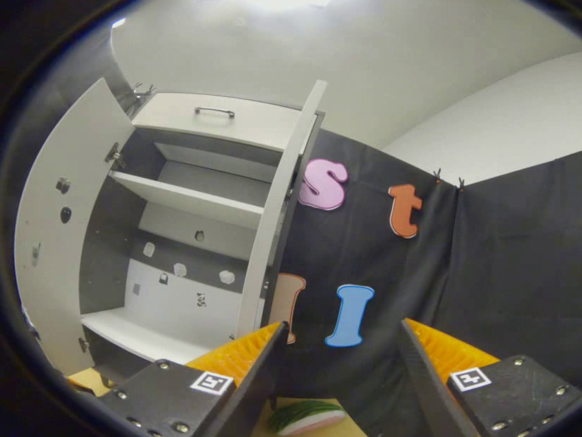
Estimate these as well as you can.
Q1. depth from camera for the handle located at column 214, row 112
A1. Approx. 520 millimetres.

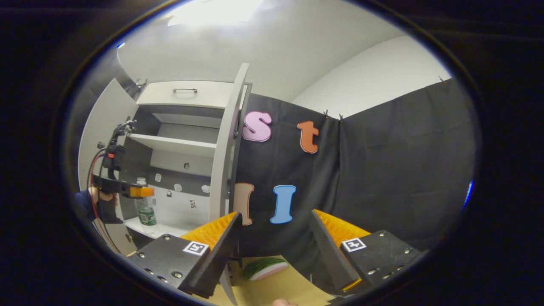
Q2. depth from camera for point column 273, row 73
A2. Approx. 1509 millimetres.

